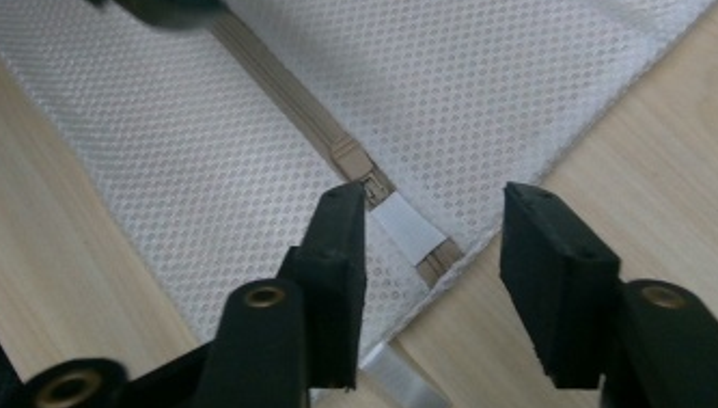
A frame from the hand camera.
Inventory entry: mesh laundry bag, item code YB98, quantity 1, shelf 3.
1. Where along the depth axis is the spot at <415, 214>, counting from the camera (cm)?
It's 16.2 cm away.
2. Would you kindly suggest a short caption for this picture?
Gripper above a zippered mesh bag
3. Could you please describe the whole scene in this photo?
A white mesh fabric item with a beige zipper lies on a light wood-grain surface. Two dark gripper fingers reach in from the bottom of the view, and a dark, blurry object is partly visible at the top edge.
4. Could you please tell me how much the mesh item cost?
The photo can't show its price.
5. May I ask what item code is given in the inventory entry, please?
The item code given in the entry is YB98.
